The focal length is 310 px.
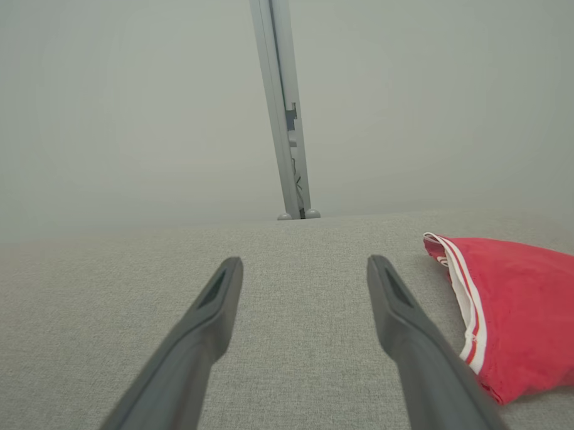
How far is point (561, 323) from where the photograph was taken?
8.28 inches

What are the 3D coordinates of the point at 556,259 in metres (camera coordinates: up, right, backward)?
(-0.042, 0.255, -0.275)

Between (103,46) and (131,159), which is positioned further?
(131,159)

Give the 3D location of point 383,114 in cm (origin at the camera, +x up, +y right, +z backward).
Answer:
(21.8, 20.9, -68.1)

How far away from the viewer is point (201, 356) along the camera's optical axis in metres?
0.071

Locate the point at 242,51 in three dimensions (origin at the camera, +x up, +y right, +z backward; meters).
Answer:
(0.332, -0.091, -0.656)

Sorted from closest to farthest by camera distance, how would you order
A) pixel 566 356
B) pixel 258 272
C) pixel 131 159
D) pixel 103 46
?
pixel 566 356, pixel 258 272, pixel 103 46, pixel 131 159

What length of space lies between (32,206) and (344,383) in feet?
3.331

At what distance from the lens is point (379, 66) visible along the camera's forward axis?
64.1 centimetres

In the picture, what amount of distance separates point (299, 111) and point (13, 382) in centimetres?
63.7

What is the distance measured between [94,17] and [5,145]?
1.376ft

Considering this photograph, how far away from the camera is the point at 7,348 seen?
30.3 centimetres

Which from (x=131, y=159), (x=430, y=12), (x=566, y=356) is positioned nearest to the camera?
(x=566, y=356)

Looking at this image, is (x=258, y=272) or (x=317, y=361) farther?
(x=258, y=272)

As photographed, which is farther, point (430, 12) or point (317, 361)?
point (430, 12)

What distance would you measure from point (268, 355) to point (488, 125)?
2.242 feet

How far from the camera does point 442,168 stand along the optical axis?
71.6 cm

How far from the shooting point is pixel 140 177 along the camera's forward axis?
80.8cm

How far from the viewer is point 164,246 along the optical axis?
462 mm

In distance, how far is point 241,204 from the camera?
81.1 cm

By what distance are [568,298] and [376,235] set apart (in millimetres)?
209

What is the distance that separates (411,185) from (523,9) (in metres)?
0.384

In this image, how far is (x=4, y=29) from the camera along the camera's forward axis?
2.239ft
